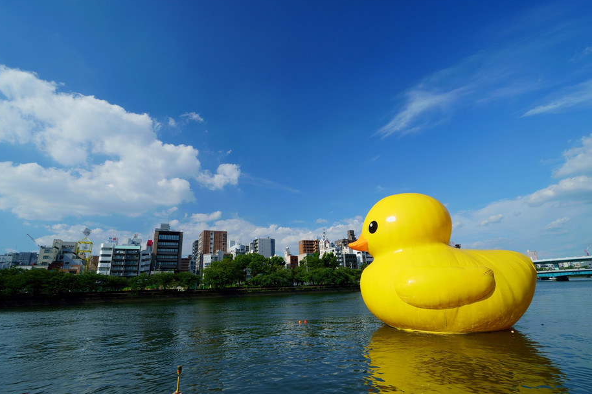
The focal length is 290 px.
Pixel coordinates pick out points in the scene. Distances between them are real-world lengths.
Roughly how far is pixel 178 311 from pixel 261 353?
30386mm

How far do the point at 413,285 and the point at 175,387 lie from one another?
10.3m

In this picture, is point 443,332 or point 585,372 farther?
point 443,332

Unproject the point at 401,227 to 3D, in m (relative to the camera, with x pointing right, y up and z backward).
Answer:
(5.43, -1.62, -15.19)

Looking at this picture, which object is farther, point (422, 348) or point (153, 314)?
point (153, 314)

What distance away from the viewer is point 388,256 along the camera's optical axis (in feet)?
50.8

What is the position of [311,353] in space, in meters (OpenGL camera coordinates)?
(0.74, -7.72, -14.21)

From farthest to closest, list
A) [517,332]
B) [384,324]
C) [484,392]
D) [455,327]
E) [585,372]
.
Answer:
[384,324], [517,332], [455,327], [585,372], [484,392]

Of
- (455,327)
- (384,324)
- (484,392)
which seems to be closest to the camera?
(484,392)

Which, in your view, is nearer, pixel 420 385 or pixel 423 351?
pixel 420 385

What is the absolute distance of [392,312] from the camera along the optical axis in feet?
47.9

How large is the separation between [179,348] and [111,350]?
157 inches

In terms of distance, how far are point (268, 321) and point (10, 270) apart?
207 ft

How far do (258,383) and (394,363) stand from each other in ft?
17.8

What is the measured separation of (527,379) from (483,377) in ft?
4.72

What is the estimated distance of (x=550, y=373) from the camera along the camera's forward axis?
10.5 m

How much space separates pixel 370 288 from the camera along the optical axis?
50.9 ft

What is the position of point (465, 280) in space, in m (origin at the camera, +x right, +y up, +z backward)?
(7.27, -3.63, -12.65)

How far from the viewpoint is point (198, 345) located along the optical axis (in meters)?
17.5

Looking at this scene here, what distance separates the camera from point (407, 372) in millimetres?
10557

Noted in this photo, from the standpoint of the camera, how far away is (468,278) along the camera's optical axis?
41.5 feet

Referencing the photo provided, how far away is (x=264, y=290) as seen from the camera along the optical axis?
77.4 metres

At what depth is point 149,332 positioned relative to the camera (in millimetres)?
23137
